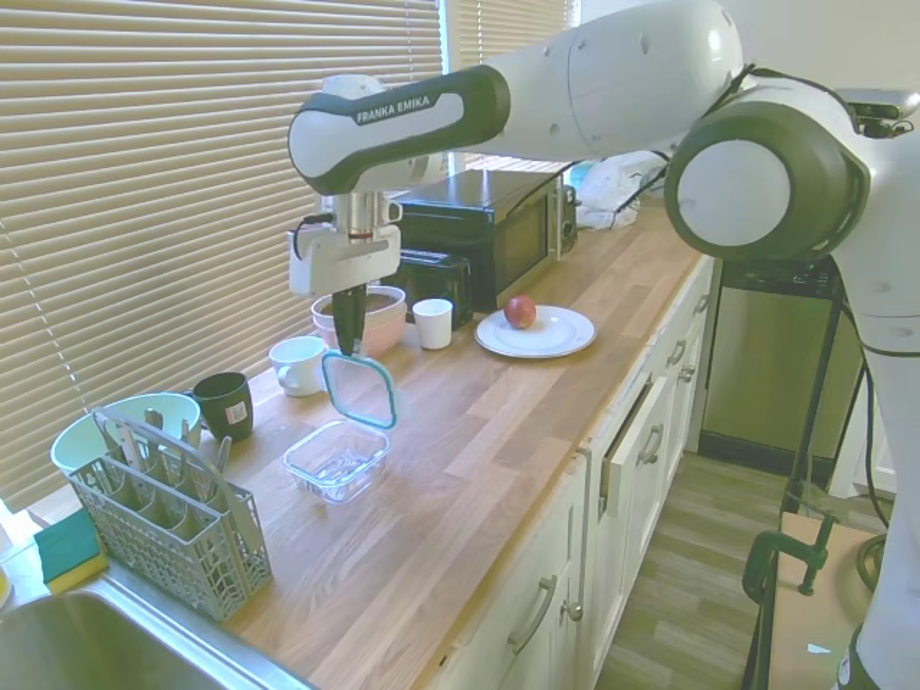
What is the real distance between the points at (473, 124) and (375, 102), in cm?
10.4
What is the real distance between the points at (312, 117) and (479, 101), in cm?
18.3
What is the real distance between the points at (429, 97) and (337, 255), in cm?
27.3
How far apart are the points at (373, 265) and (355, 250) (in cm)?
4.2
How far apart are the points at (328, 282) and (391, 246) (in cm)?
14.3
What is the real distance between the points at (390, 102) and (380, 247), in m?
0.293
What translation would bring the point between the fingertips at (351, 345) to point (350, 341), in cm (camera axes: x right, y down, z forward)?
0.1, -0.6, -1.5
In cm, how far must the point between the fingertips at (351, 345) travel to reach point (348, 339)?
1.7
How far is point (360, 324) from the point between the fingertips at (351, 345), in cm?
3.4
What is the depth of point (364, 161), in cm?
54.2
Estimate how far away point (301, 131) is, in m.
0.562
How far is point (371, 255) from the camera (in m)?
0.770
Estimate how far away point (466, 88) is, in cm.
47.1
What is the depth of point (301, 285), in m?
0.676
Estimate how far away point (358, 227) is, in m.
0.705
